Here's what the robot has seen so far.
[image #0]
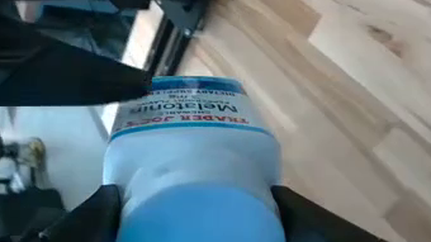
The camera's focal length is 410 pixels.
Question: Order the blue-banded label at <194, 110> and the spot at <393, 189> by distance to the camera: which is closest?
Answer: the blue-banded label at <194, 110>

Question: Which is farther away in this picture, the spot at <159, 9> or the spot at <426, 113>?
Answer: the spot at <159, 9>

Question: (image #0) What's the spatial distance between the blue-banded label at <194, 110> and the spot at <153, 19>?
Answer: 67.8 cm

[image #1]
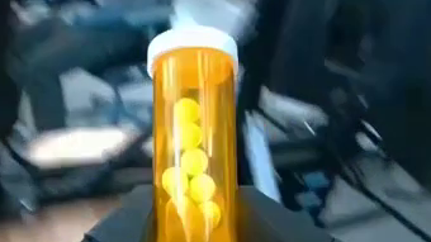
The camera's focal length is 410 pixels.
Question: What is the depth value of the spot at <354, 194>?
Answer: 224.7 cm

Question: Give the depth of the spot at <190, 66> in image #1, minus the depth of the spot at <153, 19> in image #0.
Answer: -65.6 cm

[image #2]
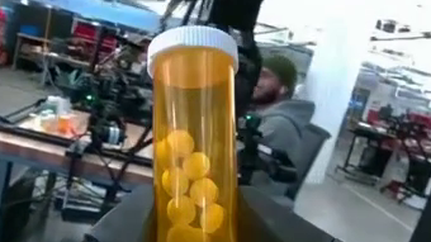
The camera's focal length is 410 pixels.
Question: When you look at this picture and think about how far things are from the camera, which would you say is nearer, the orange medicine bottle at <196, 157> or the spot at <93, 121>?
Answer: the orange medicine bottle at <196, 157>

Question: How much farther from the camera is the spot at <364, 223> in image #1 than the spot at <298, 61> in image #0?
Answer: 151.0 cm

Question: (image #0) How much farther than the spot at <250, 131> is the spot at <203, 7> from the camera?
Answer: 52.2 cm

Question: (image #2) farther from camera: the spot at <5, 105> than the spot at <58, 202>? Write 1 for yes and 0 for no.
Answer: 1

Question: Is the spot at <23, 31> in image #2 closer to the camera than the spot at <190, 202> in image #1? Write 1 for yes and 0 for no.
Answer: 0

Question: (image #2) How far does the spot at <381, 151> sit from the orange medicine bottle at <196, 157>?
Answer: 581.7 cm

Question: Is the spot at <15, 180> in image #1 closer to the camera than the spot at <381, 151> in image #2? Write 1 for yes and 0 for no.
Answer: 1

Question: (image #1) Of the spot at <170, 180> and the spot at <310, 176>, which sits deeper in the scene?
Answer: the spot at <310, 176>

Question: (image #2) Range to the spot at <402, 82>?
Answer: 548.8 cm

